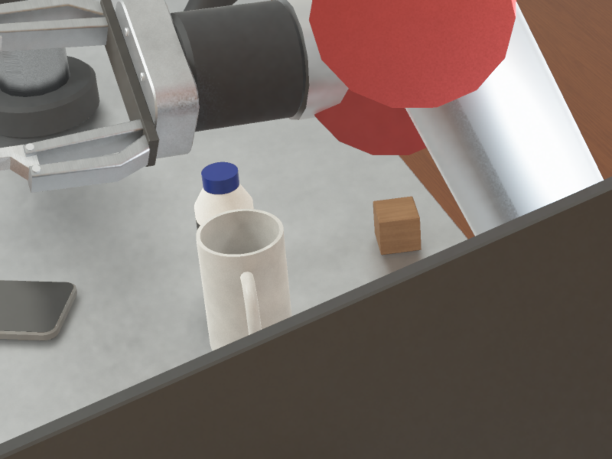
What's the z-distance of the cube located at x=397, y=225 from the camera (cm)? Answer: 133.1 centimeters.
Tell me the distance from the viewpoint to the mug located at x=242, y=278. Use cm. Answer: Roughly 117.8 centimeters.
Guess how far the spot at pixel x=535, y=203 is from the lens. Use cm. Answer: It's 82.3 centimeters away.
Estimate depth: the spot at pixel x=564, y=262. Use cm. Answer: The camera is 68.9 centimeters from the spot at pixel x=564, y=262.
Estimate the camera's range to the spot at pixel x=25, y=56. Use cm. Answer: 154.2 centimeters or so.
What's the range from the camera to the spot at pixel x=60, y=98 (cm)? Answer: Estimated at 155.8 centimeters.
what is distance of the spot at pixel x=252, y=89 to the camera
Use cm. Answer: Depth: 91.0 centimeters.
